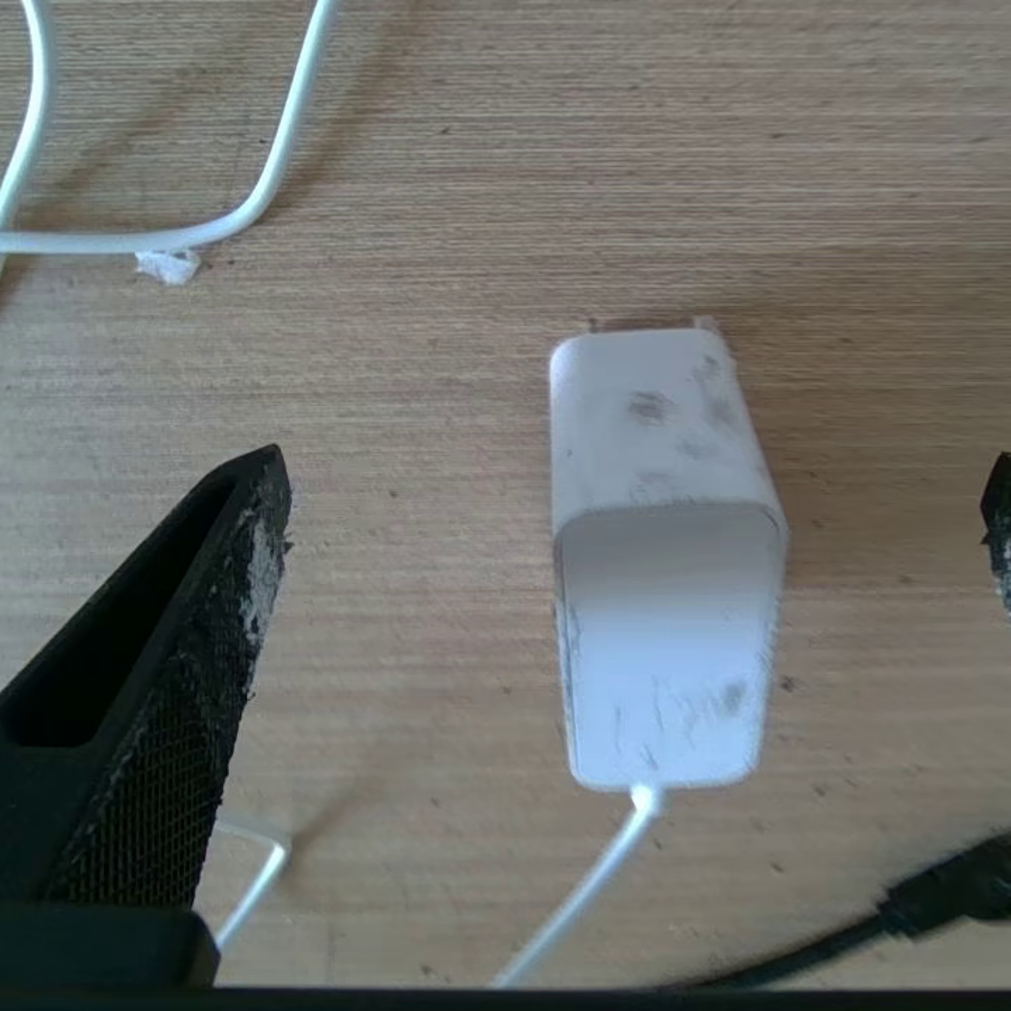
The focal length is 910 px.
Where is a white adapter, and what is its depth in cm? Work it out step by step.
Location: (669, 618)
Edges: (554, 563), (787, 551)
Apparent span = √((787 − 554)² + (563 − 551)²) = 233 px
Actual span ≈ 2.9 cm
Distance from the camera = focal length × actual span ÷ apparent span = 910 × 2.9 ÷ 233 = 11.3 cm
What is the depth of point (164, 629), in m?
0.079
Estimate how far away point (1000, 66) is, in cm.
14.5
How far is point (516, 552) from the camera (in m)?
0.167
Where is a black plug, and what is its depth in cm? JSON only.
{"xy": [976, 876], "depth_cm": 18.9}
